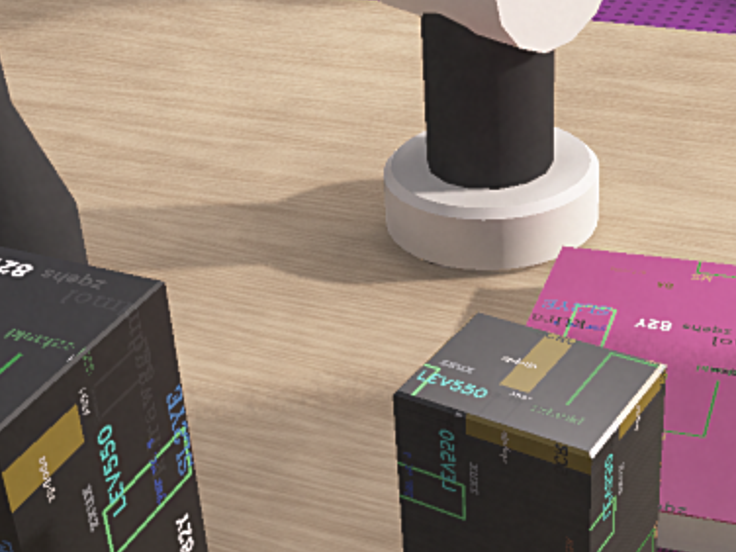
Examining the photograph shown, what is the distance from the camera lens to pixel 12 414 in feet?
1.007

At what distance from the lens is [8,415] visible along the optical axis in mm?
306

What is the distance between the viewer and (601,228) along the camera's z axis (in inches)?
28.69

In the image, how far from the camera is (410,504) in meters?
0.307

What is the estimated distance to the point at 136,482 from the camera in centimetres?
35.5

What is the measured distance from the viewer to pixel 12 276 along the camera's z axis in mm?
356

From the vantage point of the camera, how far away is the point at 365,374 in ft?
2.074
